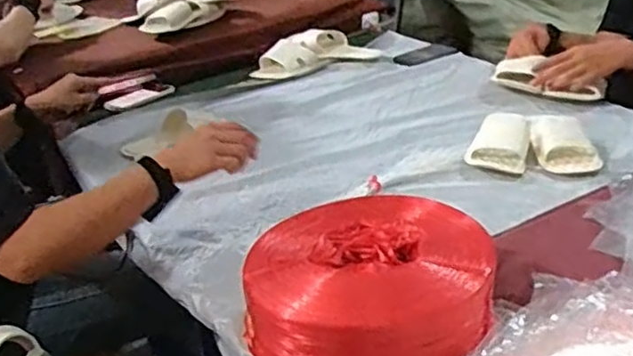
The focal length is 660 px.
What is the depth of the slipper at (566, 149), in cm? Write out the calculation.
Edge pixels: (532, 149), (597, 150)
Real size across the line of sight ≈ 11.4 cm
Apparent size = √((597 - 532)² + (150 - 149)²) = 65 px
Depth = focal length × real size / apparent size = 660 × 11.4 / 65 = 115.8 cm
